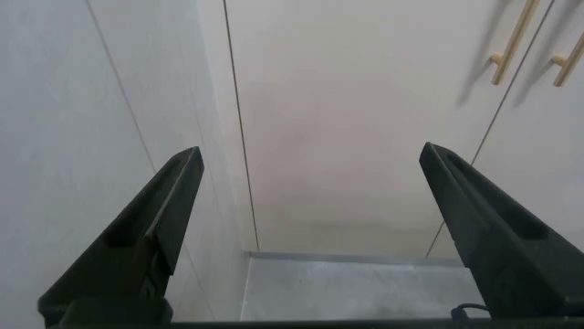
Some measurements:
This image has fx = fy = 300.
Input: Find the distance between point (338, 117) and the camera. Report lengths in centimetres.
Output: 46 cm.
Input: what depth is point (247, 316) at
Report lengths in centimetres.
Output: Roughly 69 cm from the viewpoint.
Input: Please compute the straight-line distance between point (225, 72) and point (338, 117). Report lengths in centimetres.
Output: 18 cm
Input: Calculate the distance from point (97, 141) to point (339, 179). Report lengths in centimetres.
Output: Roughly 42 cm.
Input: Could you estimate how far point (422, 25) is from the camera (centimetres)?
Output: Point (422, 25) sits about 37 cm away.
Input: How far off is point (97, 141) from whoever took this picture (centimetres)?
Output: I'd estimate 17 cm.
Input: Pick the farther one: point (339, 179) or point (225, 72).
Output: My answer is point (339, 179).
